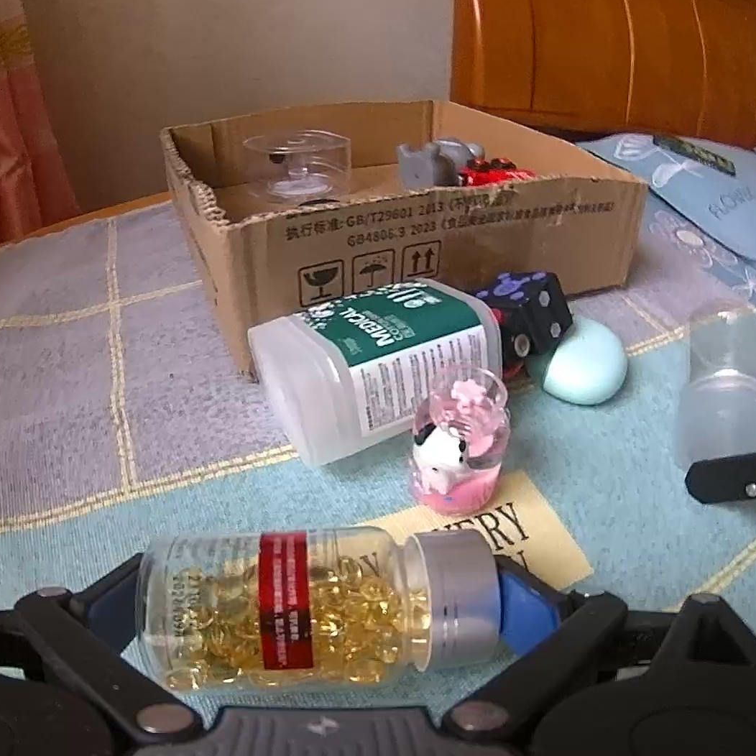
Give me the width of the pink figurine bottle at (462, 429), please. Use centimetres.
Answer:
3.1
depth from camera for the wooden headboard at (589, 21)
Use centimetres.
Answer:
66.2
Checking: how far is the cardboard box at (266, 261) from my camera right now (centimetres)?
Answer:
19.8
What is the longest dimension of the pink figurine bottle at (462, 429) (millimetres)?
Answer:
52
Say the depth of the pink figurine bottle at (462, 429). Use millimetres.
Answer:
167
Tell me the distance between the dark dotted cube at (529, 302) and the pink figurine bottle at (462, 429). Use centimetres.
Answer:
7.9
